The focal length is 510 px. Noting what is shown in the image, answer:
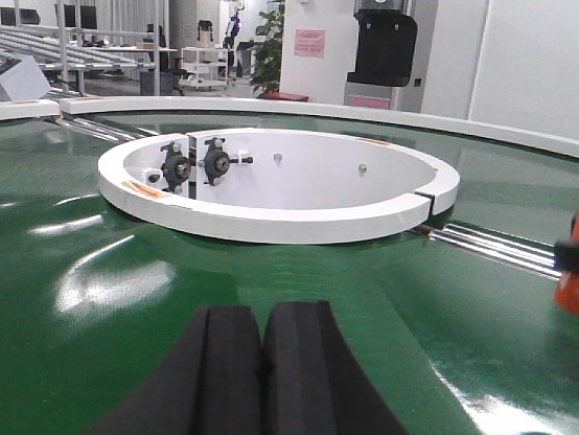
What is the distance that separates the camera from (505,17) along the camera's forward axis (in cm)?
316.4

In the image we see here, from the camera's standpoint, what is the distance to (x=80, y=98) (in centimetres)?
138.0

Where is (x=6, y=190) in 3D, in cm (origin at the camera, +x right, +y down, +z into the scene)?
(-41.0, -3.9, 73.2)

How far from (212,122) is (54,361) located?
108.5cm

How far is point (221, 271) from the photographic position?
54.2cm

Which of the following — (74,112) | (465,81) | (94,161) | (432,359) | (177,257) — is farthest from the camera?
(465,81)

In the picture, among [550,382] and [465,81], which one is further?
[465,81]

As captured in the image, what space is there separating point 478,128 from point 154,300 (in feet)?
3.957

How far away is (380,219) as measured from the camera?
2.119ft

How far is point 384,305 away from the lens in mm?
502

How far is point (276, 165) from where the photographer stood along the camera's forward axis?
3.751 feet

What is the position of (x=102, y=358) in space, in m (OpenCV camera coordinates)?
(-0.140, 0.106, 0.386)

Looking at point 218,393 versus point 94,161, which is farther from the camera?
point 94,161

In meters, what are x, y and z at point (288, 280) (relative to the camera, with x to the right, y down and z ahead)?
(0.000, 0.065, 0.533)

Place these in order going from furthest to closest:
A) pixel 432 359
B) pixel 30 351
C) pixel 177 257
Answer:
1. pixel 177 257
2. pixel 432 359
3. pixel 30 351

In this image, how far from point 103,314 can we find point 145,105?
1.131 meters

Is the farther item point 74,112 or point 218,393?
point 74,112

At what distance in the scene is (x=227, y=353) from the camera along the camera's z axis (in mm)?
101

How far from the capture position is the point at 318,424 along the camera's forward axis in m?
0.083

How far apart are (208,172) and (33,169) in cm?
33.8

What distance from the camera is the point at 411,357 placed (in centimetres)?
42.6

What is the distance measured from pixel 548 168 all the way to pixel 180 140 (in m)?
0.778

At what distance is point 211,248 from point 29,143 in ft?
2.052
